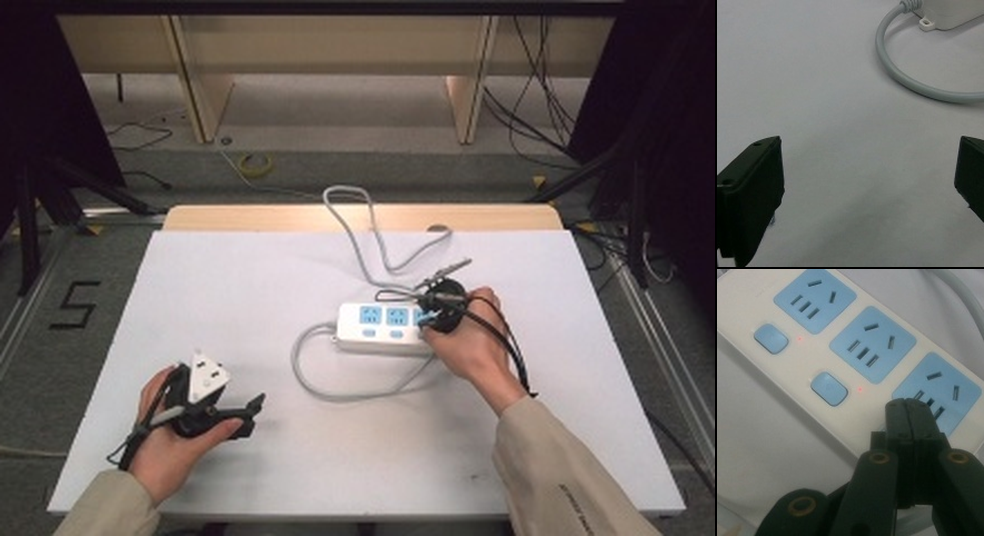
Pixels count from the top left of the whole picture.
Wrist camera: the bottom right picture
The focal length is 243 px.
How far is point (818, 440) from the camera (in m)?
0.14
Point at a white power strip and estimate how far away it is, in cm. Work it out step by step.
Location: (843, 361)
Endpoints: (808, 411), (888, 309)
Size in pixels = sqrt((888 - 808)**2 + (411 - 309)**2) = 130 px
Actual size ~ 6.9 cm
Depth = focal length * actual size / size in pixels = 243 * 6.9 / 130 = 12.9 cm
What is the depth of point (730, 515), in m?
0.13
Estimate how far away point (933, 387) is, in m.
0.12
